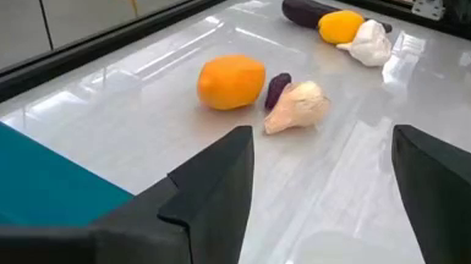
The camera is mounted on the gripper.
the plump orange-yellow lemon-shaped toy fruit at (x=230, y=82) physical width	2.6 inches
